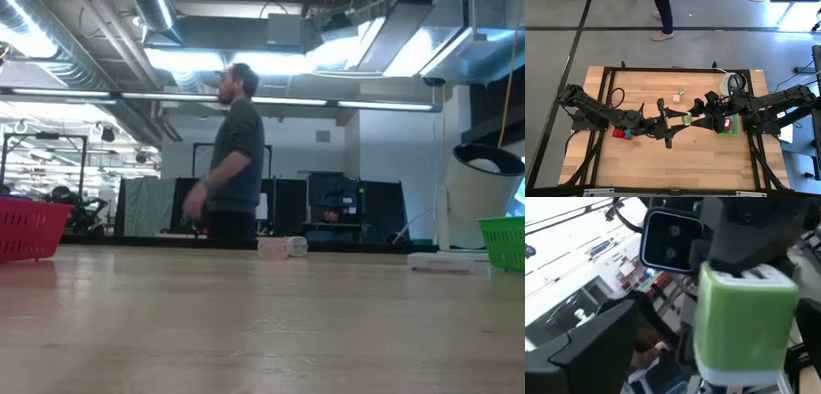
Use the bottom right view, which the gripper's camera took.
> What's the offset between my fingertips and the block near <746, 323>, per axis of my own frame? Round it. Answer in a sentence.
Relative to the gripper's fingertips, the block near <746, 323> is positioned 1 cm to the right, 0 cm down and 1 cm back.
